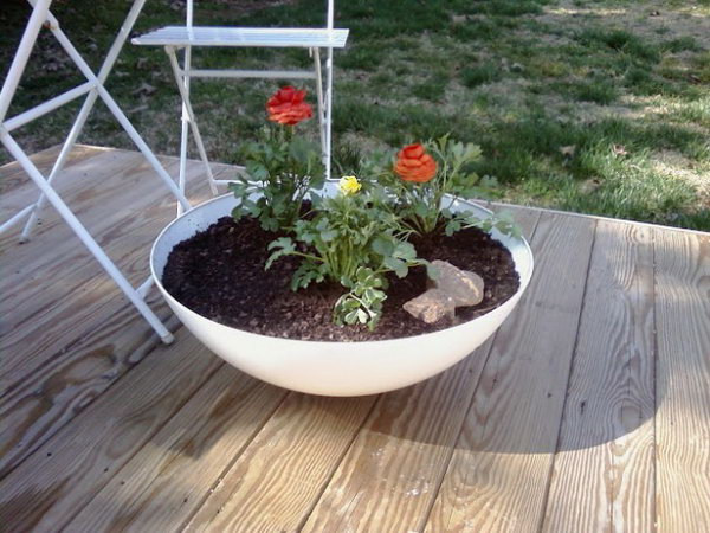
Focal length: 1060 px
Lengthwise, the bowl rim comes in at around 0.48 m.
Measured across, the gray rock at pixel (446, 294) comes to 0.08 m.
